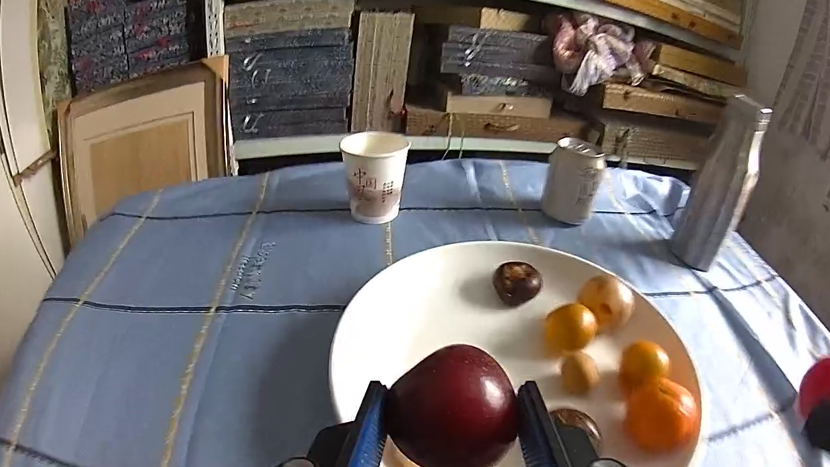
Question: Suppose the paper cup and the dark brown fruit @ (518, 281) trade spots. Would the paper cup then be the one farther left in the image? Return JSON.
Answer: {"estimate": "no"}

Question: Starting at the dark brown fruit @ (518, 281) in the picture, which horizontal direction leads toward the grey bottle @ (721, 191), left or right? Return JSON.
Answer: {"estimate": "right"}

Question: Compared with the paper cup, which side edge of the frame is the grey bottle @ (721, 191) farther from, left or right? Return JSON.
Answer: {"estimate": "left"}

